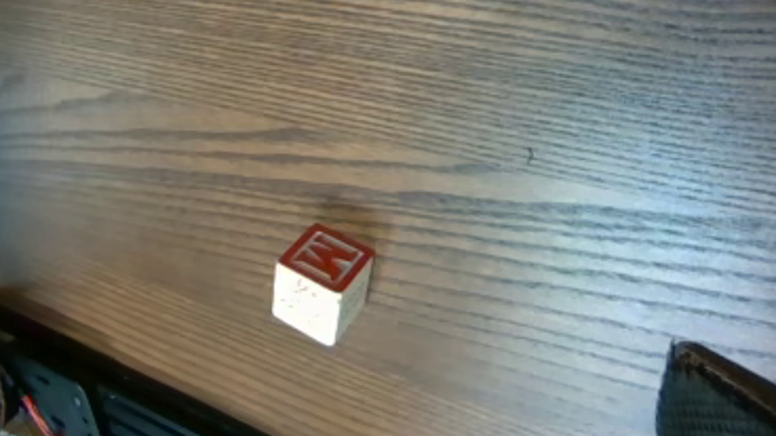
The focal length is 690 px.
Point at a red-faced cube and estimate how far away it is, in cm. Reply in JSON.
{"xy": [323, 268], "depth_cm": 27.0}
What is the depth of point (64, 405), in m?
0.46
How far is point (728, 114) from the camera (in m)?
0.19
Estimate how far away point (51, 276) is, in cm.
44.9
